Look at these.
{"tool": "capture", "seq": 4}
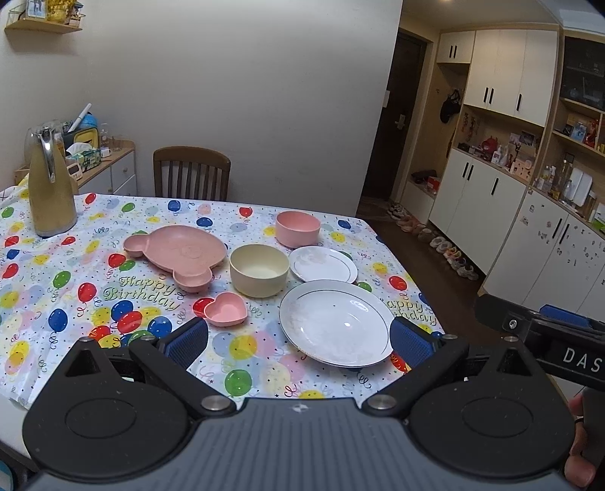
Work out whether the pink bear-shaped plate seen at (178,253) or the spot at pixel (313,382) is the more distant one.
The pink bear-shaped plate seen at (178,253).

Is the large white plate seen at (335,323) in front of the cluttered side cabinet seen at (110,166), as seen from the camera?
Yes.

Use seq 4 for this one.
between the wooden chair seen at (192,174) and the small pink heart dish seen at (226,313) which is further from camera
The wooden chair.

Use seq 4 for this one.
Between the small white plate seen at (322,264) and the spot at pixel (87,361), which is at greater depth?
The small white plate seen at (322,264).

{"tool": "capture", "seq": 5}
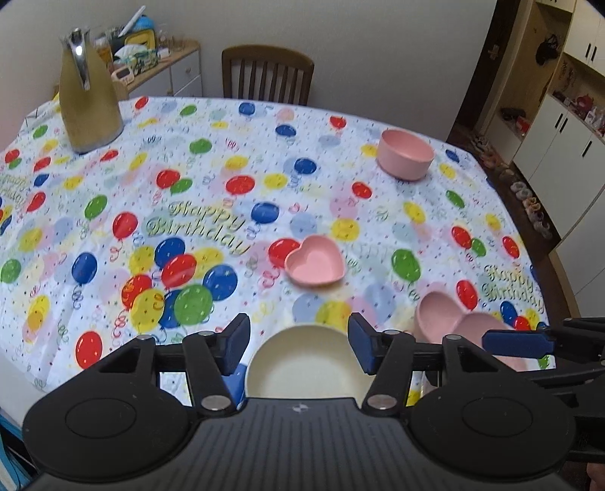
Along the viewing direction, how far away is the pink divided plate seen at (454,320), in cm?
27.0 centimetres.

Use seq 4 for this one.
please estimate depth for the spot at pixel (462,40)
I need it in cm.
183.6 centimetres.

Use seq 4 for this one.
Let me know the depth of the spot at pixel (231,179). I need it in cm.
140.6 centimetres.

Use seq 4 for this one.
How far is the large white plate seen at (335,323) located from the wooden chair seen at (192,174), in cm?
117.6 centimetres.

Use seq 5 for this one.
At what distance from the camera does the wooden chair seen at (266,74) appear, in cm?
107.3 centimetres.

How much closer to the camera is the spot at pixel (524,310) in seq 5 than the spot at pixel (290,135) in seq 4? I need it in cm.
100.1 centimetres.

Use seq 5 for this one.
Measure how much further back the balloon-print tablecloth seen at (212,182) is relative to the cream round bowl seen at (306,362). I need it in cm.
15.6 centimetres.

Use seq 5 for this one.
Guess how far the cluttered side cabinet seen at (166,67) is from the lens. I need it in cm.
77.6 centimetres.

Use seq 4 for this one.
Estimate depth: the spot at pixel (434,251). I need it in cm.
246.7 centimetres.

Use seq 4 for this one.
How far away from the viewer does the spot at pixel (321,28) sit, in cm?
104.8 centimetres.

